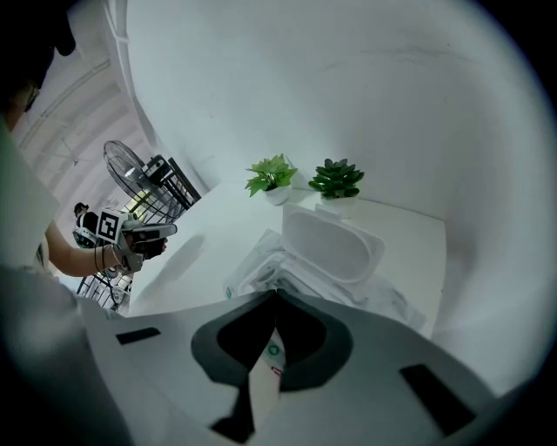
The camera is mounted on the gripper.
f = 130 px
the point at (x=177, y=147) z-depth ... 0.799 m
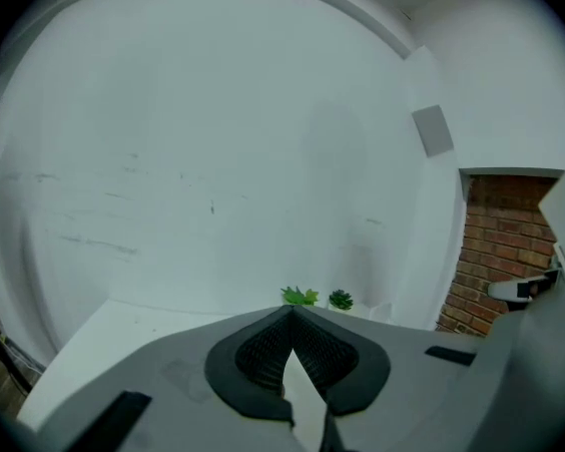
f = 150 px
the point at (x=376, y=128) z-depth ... 0.416 m
